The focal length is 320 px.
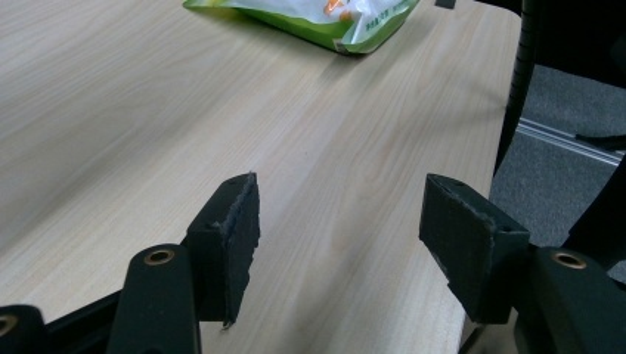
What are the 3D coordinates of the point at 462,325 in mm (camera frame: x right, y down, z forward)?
(72, 72, 154)

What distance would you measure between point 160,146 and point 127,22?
0.168 meters

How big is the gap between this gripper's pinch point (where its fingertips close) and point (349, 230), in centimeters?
7.0

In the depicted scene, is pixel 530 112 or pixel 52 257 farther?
pixel 530 112

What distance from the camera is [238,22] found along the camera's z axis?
0.306 m

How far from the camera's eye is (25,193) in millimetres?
182

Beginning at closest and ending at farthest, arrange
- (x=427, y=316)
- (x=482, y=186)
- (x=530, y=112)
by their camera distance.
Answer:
1. (x=427, y=316)
2. (x=482, y=186)
3. (x=530, y=112)

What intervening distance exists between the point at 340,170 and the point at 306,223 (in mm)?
44

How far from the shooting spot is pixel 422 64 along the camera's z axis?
281 millimetres

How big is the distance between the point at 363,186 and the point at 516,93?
17.4 centimetres

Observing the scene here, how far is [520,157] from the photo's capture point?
1081mm

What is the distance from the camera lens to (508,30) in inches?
12.85

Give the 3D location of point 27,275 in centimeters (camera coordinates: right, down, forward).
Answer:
(-14.0, 4.8, 15.6)

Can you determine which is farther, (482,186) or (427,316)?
(482,186)

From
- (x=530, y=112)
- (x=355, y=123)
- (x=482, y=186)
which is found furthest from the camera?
(x=530, y=112)

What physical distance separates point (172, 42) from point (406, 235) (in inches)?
10.01

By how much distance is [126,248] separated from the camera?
16.6 centimetres

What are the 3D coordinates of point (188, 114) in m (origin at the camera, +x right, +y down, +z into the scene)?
(-0.089, -0.045, 0.228)

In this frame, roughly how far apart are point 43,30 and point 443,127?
1.148 feet

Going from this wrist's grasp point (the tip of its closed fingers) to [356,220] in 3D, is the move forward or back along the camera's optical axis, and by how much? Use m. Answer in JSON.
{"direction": "forward", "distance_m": 0.070}

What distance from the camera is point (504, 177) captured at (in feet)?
3.358

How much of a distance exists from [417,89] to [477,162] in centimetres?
8.0

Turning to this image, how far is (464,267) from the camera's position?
0.263 feet

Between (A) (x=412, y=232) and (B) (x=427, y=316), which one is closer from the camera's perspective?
(B) (x=427, y=316)

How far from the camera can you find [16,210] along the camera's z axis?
0.577ft

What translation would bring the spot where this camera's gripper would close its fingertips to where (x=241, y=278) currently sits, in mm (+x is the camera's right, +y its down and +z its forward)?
(-28, 18, -32)

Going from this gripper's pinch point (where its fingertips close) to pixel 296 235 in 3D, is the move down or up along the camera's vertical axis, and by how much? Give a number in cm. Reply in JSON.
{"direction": "down", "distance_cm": 2.4}
